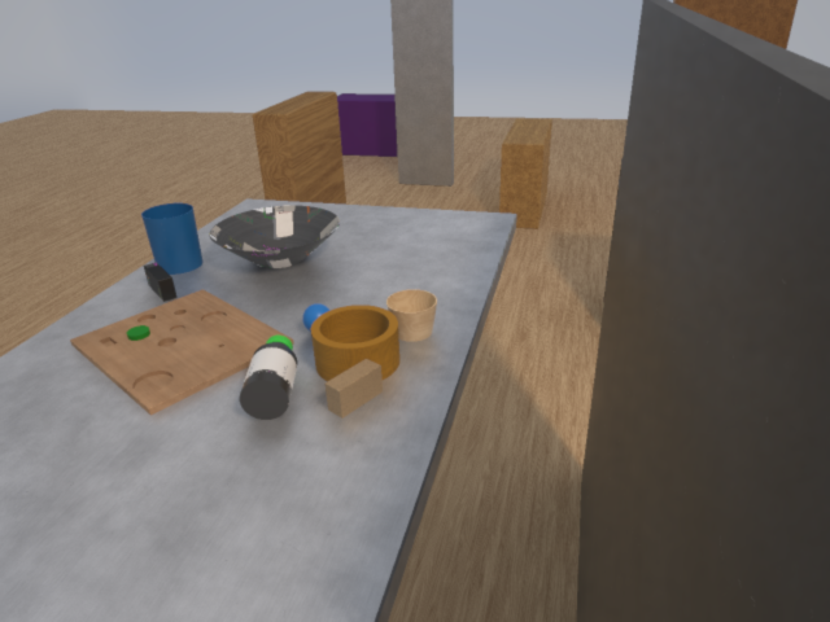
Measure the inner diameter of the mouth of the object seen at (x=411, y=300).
58 mm
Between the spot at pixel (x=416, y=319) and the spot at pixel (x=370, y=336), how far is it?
59 mm
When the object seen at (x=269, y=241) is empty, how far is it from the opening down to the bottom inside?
51 mm
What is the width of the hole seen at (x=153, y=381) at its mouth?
41 mm
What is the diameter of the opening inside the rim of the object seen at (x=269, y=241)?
193 mm
